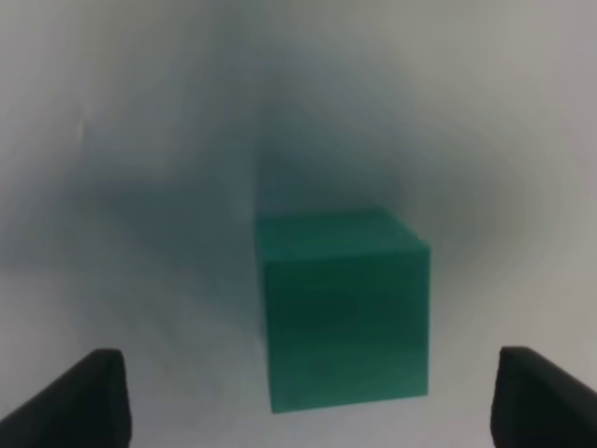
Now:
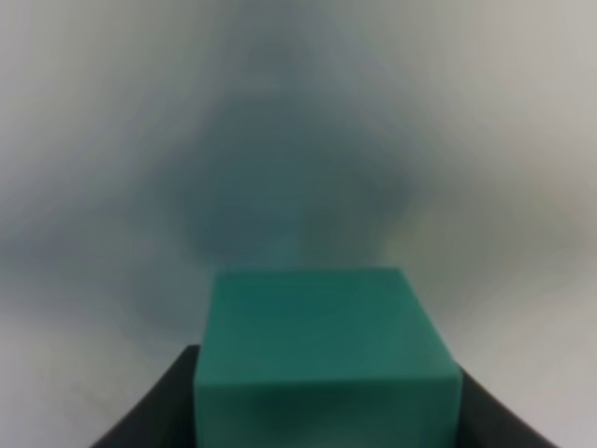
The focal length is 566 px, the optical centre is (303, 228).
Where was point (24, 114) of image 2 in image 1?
[129, 58]
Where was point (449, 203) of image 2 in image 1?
[453, 172]
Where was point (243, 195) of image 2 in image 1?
[292, 148]
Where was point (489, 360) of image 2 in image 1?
[474, 314]
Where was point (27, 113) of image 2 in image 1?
[132, 58]
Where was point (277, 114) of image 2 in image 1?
[328, 82]
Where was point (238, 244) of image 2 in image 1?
[282, 189]
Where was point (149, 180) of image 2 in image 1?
[219, 126]
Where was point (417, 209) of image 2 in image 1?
[428, 174]
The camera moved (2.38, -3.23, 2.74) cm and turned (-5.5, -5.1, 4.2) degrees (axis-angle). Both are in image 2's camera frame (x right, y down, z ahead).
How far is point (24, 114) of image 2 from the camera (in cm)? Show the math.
In image 1: (129, 58)
Lens distortion: small
Without the rotation = (129, 58) rotated by (5.5, 5.1, -4.2) degrees = (164, 14)
Disparity in x = 164 - 24 = 140 px
Pixels from centre = 164 - 303 = -139 px
Depth = (focal length · move right - pixels from centre · move ahead) / disparity = (566 · 2.38 - (-139) · 2.74) / 140 = (1347.08 - (-380.86)) / 140 = 1727.94 / 140 = 12.3 cm
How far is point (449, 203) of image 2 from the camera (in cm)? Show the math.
In image 1: (453, 172)
Lens distortion: small
Without the rotation = (453, 172) rotated by (5.5, 5.1, -4.2) degrees = (504, 101)
Disparity in y = 101 - 203 = -102 px
Pixels from centre = 101 - 228 = -127 px
Depth = (focal length · move down - pixels from centre · move ahead) / disparity = (566 · (-3.23) - (-127) · 2.74) / (-102) = (-1828.18 - (-347.98)) / (-102) = -1480.2 / (-102) = 14.5 cm
